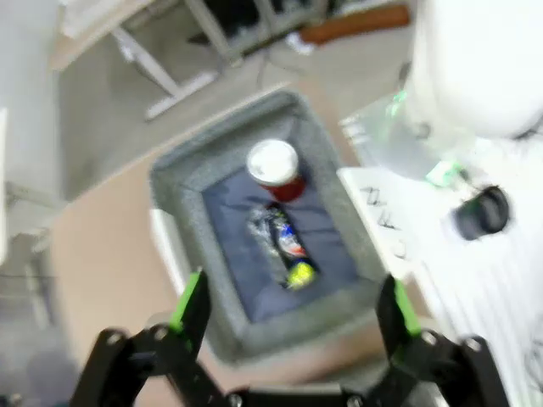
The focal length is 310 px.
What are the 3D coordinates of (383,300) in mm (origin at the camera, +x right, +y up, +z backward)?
(50, -41, -127)

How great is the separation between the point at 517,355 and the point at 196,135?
68.9 centimetres

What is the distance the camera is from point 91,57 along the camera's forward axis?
6.916 feet

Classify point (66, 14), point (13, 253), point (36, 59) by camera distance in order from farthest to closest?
point (36, 59) → point (13, 253) → point (66, 14)

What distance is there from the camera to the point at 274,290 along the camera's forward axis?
40.4 cm

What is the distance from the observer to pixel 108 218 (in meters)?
0.504

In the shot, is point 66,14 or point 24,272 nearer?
point 66,14

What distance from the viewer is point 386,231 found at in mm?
307

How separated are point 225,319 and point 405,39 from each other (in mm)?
1734

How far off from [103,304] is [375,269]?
1.481ft

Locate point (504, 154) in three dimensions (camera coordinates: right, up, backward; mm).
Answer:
(483, 110, -502)

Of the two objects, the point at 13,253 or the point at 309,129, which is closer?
the point at 309,129

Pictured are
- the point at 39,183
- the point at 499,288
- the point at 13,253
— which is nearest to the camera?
the point at 499,288

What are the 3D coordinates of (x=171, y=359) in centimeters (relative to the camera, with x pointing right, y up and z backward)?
(-3.2, -4.9, -8.7)

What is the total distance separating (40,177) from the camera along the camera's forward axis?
5.439 ft

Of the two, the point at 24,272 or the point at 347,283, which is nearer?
the point at 347,283

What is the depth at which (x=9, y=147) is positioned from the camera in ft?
4.700

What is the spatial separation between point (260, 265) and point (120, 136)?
1.729 m

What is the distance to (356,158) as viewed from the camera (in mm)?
400

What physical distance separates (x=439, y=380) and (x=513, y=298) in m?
0.551

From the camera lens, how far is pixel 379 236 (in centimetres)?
29.6

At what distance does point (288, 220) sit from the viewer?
40.7 centimetres

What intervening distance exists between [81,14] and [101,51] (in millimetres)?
1290
